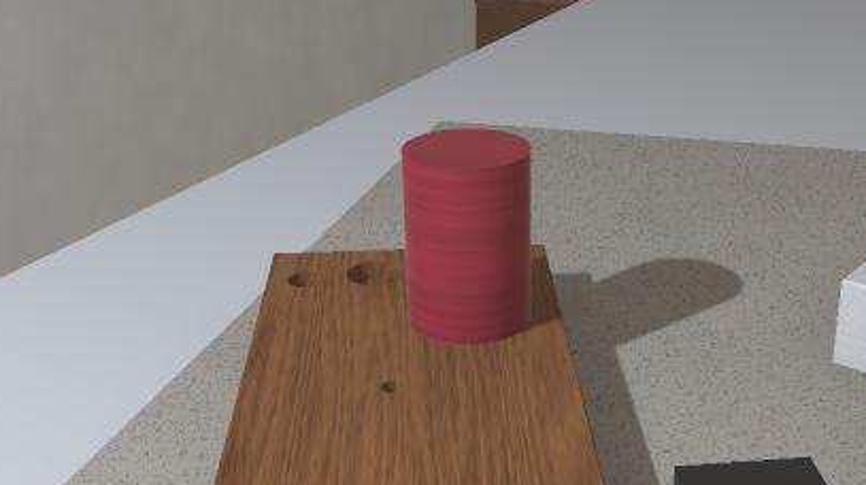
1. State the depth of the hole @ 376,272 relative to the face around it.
0.8 centimetres
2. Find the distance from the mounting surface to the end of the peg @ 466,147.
6.5 centimetres
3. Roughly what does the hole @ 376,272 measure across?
2.4 centimetres
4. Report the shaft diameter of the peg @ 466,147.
4.5 centimetres
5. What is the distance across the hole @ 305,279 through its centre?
1.5 centimetres
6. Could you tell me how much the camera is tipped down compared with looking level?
23°
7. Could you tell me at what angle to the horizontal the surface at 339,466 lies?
0°
